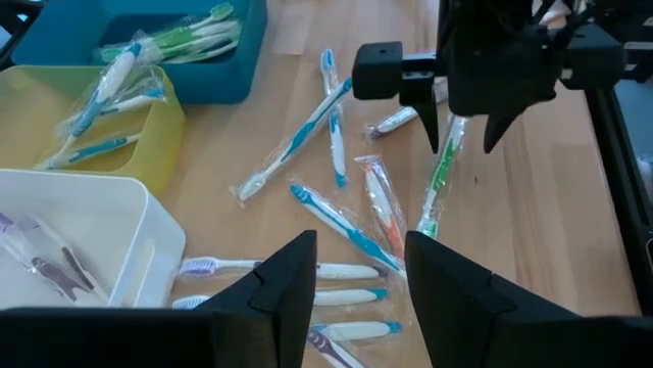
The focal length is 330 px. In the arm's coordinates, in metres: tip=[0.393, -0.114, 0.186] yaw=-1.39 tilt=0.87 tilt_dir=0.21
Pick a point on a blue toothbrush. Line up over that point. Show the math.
Blue toothbrush: pixel (337, 220)
Going straight down, the gripper lands at: (350, 323)
Error right in the image ≈ -0.009 m
Error up in the image ≈ 0.090 m
Image right, in the arm's axes = (cos(yaw), sin(yaw)) = (cos(-1.39), sin(-1.39)) = (0.180, -0.984)
Image up, in the arm's axes = (-sin(yaw), cos(yaw)) = (0.984, 0.180)
Move = error right × image right + error up × image up = -0.009 × (0.180, -0.984) + 0.090 × (0.984, 0.180) = (0.087, 0.025) m
Goal = tip + move = (0.393, -0.114) + (0.087, 0.025) = (0.480, -0.089) m
Length of the move = √(0.087² + 0.025²) = 0.091 m
Lined up already (within 0.02 m)? 0.091 ≥ 0.02, so no
